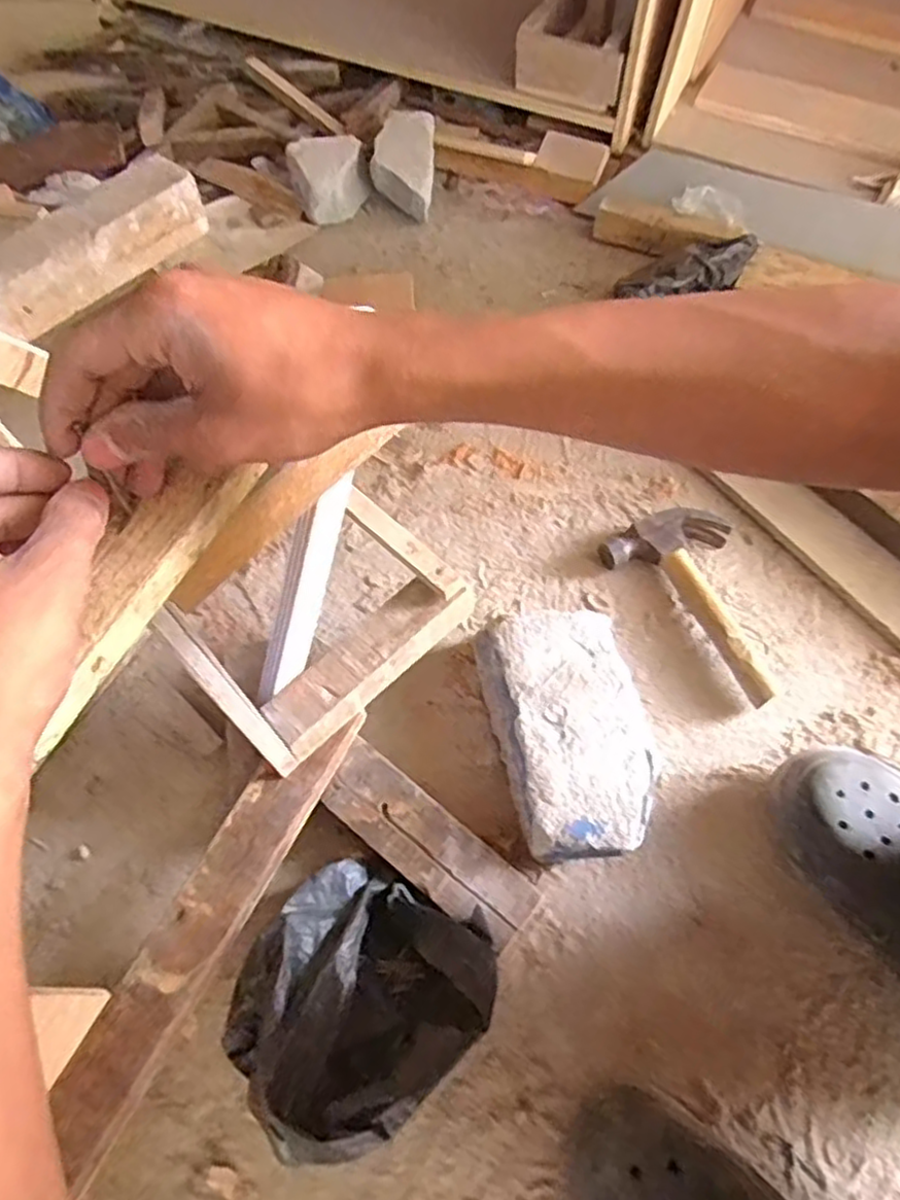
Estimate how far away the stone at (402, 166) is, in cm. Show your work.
Opposite edges: (425, 111), (416, 222)
Real size ~ 15.0 cm
Apparent size = sqrt((425 - 416)**2 + (222 - 111)**2) = 111 px
Focal length ~ 720 px
Depth = focal length * real size / apparent size = 720 * 15.0 / 111 = 97.3 cm
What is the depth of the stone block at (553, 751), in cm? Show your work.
Opposite edges: (535, 610), (608, 856)
Real size ~ 21.9 cm
Apparent size = sqrt((608 - 535)**2 + (856 - 610)**2) = 257 px
Depth = focal length * real size / apparent size = 720 * 21.9 / 257 = 61.4 cm
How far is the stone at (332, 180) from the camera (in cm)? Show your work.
Opposite edges: (327, 136), (327, 226)
Real size ~ 12.2 cm
Apparent size = 226 - 136 = 90 px
Depth = focal length * real size / apparent size = 720 * 12.2 / 90 = 97.6 cm
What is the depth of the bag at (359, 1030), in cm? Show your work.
Opposite edges: (484, 922), (278, 1159)
Real size ~ 21.9 cm
Apparent size = sqrt((484 - 278)**2 + (1159 - 922)**2) = 314 px
Depth = focal length * real size / apparent size = 720 * 21.9 / 314 = 50.2 cm
